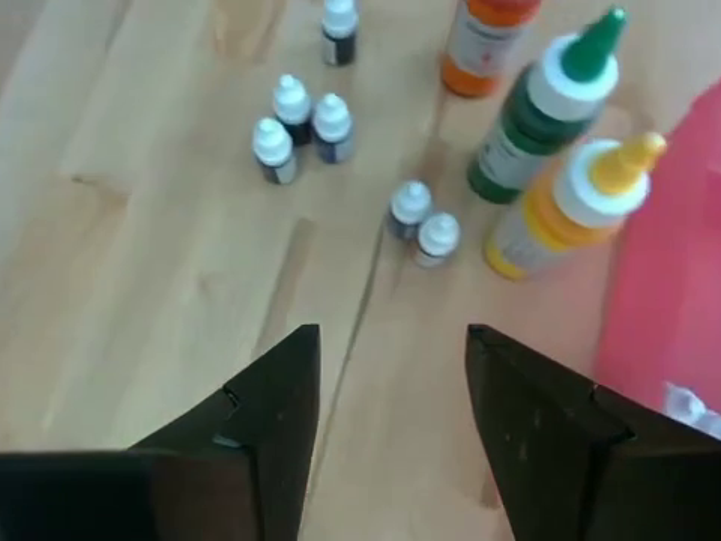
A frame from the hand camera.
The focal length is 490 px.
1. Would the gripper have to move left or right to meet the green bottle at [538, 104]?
right
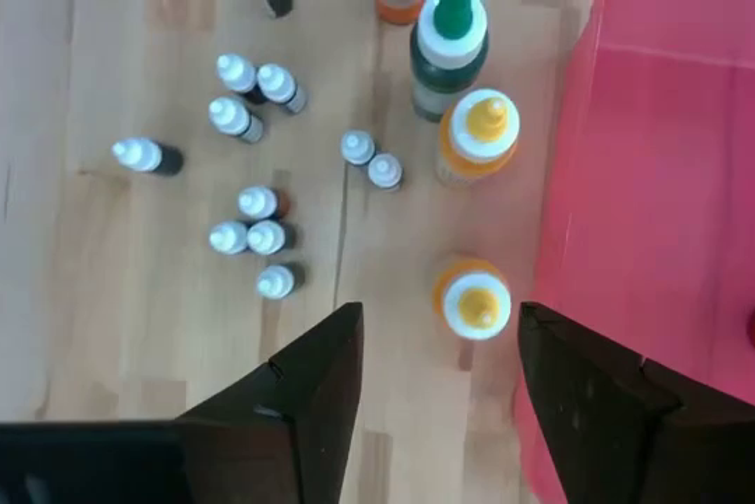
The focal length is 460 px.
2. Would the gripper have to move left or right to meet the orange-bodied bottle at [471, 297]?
right
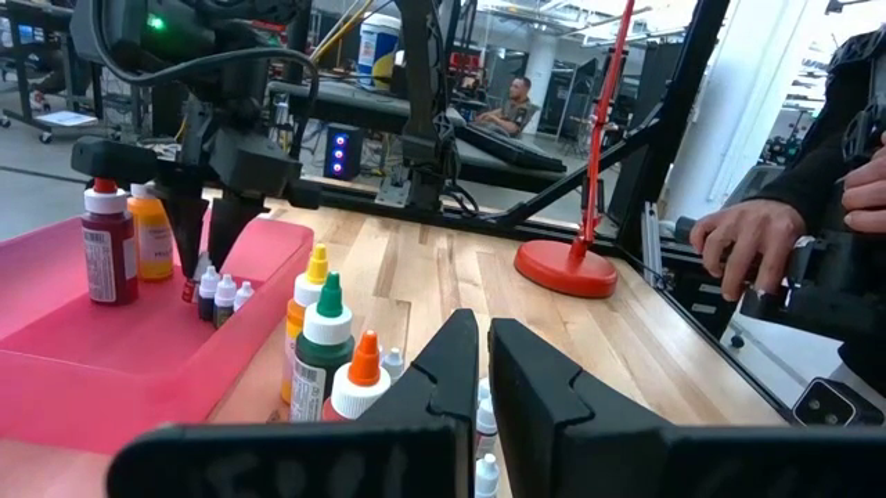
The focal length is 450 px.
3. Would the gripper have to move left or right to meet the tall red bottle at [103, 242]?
left
